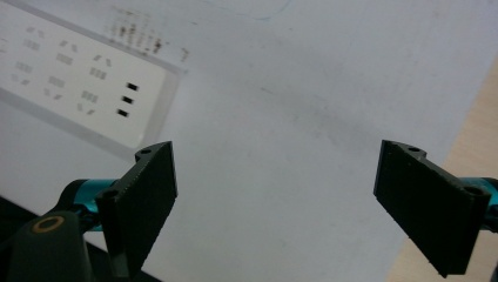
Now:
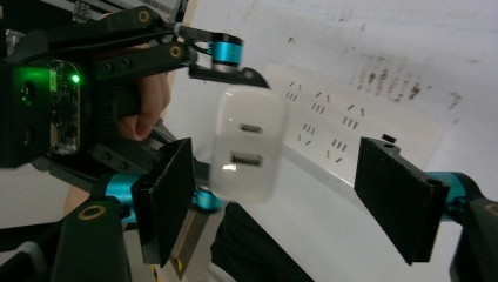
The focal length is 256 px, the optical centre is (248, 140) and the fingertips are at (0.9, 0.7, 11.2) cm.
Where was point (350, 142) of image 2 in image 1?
[100, 93]
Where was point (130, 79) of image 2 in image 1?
out of view
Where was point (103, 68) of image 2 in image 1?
out of view
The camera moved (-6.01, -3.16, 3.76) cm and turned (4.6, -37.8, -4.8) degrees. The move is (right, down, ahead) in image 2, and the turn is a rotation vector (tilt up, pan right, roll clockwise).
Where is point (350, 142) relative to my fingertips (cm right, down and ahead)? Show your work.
In image 1: (100, 93)
Lens distortion: small
Corrected for the turn = (100, 93) rotated by (-4.6, 37.8, 4.8) degrees = (286, 115)
Shift in x = 286 - 350 = -64 px
Pixels from centre = 286 - 248 = 38 px
Depth = (focal length * move right - pixels from centre * move ahead) / shift = (256 * (-6.01) - 38 * 3.76) / (-64) = (-1538.56 - 142.88) / (-64) = -1681.44 / (-64) = 26.3 cm
Right of the camera = (x - centre x) * depth / focal length = (350 - 248) * 26.3 / 256 = 10.5 cm
Down from the camera = (y - centre y) * depth / focal length = (142 - 140) * 26.3 / 256 = 0.2 cm
Offset = (right, down, depth) - fingertips = (10.5, 0.2, 26.3) - (0.9, 0.7, 11.2) = (9.6, -0.5, 15.1) cm
Between the fingers? no
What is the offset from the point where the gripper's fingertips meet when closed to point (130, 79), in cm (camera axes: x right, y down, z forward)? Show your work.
In image 1: out of view, so can't triangulate
Depth by eye ≈ 13.7 cm
Right of the camera = (x - centre x) * depth / focal length = (130 - 248) * 13.7 / 256 = -6.3 cm
Down from the camera = (y - centre y) * depth / focal length = (79 - 140) * 13.7 / 256 = -3.3 cm
Offset = (right, down, depth) - fingertips = (-6.3, -3.3, 13.7) - (0.9, 0.7, 11.2) = (-7.2, -4.0, 2.5) cm
Between the fingers? no
